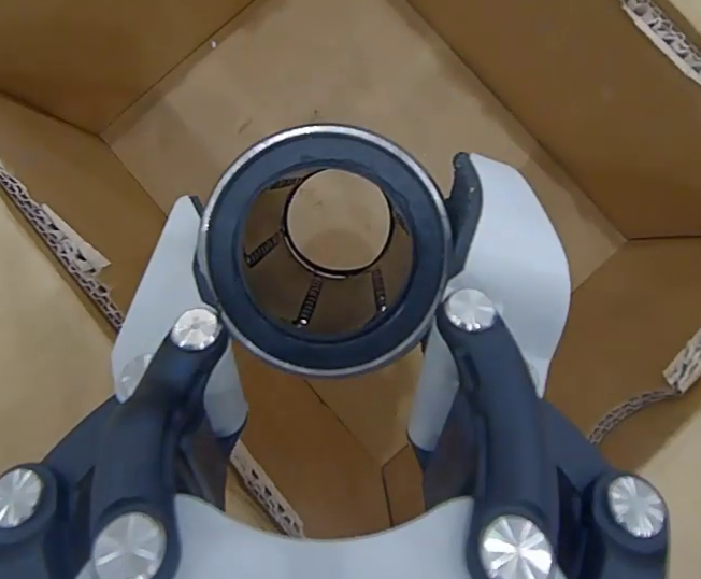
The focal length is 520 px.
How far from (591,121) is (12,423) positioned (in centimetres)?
29.1

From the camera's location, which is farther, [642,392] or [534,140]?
[534,140]

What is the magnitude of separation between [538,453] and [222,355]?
5.3 cm

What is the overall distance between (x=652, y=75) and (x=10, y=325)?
26.5 centimetres

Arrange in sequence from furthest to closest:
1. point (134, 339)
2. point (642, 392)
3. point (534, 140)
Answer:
point (534, 140), point (642, 392), point (134, 339)

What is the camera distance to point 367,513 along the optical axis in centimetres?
27.5

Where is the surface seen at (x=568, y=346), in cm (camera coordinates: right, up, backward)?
(12.0, -3.1, -29.0)

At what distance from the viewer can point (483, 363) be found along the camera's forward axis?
8.1 cm

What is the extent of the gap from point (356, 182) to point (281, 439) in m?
0.17

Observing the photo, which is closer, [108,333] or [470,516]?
[470,516]

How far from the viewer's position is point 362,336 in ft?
0.32

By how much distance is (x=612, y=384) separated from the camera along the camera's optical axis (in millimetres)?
231

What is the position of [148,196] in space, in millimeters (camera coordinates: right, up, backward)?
(-131, 60, -324)

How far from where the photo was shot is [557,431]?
8.5cm

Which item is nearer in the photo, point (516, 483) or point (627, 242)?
point (516, 483)

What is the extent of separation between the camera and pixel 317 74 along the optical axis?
0.32 meters

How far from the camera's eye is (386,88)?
324mm

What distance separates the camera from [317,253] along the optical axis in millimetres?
333

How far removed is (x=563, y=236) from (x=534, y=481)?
29.2 cm

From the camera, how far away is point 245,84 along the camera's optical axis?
0.32 metres

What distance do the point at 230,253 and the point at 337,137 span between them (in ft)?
0.10

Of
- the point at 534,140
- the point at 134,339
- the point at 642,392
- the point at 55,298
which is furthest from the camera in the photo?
the point at 534,140

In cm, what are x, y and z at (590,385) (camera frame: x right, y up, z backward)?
(11.1, -4.4, -24.5)
